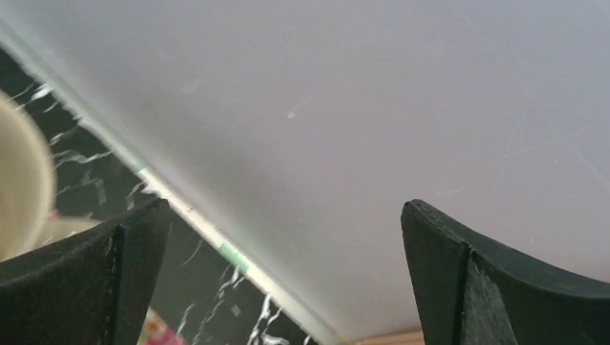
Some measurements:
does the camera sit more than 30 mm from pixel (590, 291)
yes
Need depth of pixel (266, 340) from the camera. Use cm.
31.9 cm
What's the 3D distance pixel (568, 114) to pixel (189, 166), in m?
0.243 m
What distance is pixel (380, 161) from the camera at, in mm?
239 mm
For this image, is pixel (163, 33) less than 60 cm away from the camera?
yes
